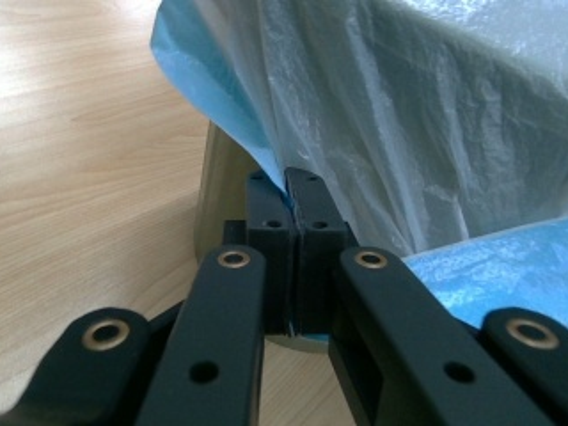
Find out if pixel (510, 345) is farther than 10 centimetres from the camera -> No
